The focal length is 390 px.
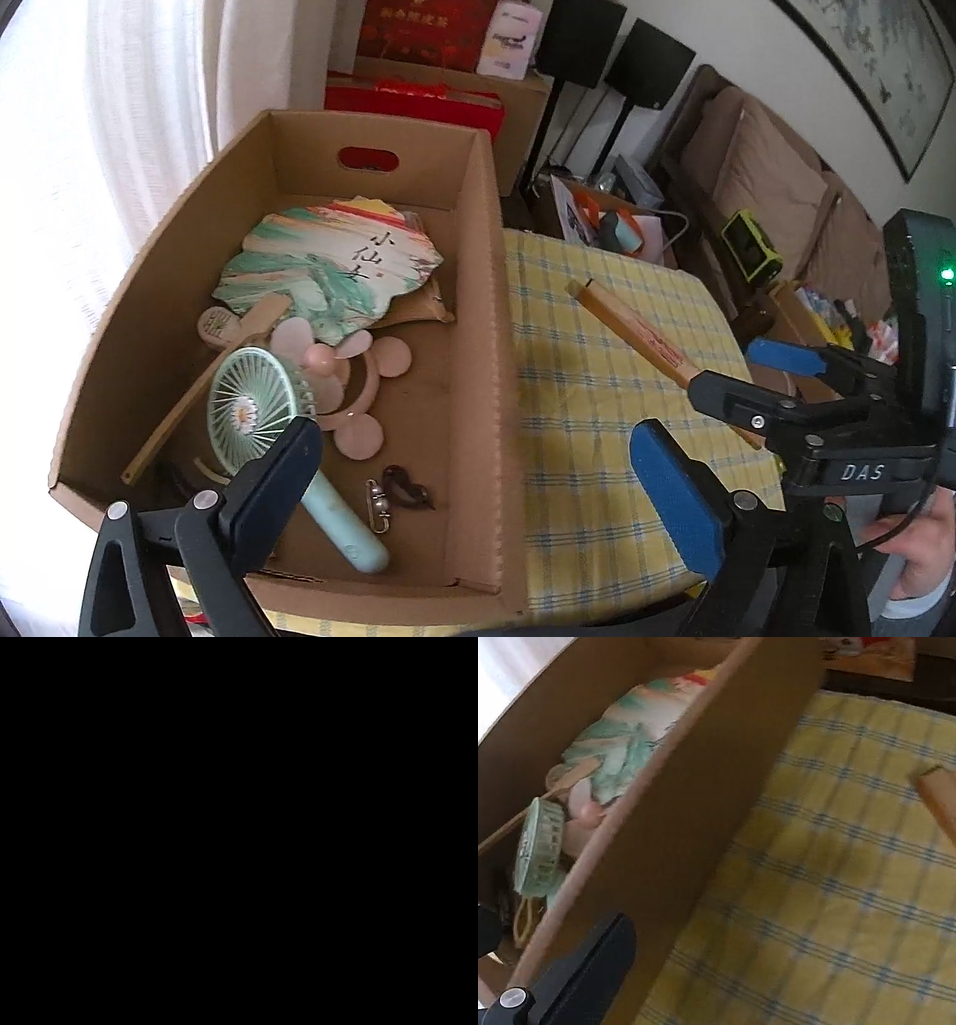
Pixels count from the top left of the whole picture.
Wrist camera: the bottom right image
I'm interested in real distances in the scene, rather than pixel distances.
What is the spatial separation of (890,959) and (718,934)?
0.12 m

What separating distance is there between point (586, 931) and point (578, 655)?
31.3 centimetres

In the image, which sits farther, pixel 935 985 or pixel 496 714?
pixel 496 714

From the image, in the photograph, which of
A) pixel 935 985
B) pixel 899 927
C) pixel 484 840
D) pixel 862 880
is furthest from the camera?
pixel 484 840

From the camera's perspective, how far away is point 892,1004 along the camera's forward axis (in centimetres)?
21.0

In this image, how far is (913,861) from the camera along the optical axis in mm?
252

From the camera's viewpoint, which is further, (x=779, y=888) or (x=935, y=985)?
(x=779, y=888)

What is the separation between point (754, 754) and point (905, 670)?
16.86 inches

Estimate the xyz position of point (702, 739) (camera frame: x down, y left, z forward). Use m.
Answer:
(-0.056, 0.010, 0.236)

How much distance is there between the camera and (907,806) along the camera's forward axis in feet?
0.90

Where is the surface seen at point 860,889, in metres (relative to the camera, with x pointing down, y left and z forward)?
(0.042, -0.098, 0.256)

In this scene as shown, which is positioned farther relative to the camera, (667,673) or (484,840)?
(667,673)

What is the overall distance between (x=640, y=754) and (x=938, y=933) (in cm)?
28.6

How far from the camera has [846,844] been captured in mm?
276

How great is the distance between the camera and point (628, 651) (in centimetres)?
43.3

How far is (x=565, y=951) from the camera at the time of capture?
7.48 inches

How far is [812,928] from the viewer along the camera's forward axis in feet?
0.83

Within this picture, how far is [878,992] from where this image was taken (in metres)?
0.22

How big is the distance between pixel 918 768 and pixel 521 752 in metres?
0.38

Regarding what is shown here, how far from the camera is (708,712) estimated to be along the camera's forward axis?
0.768 ft

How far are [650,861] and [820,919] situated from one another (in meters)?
0.12

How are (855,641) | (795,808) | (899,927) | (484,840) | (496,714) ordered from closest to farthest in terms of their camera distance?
1. (899,927)
2. (795,808)
3. (484,840)
4. (496,714)
5. (855,641)

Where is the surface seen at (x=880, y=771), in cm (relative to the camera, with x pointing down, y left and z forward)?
(-4.9, -13.2, 29.7)
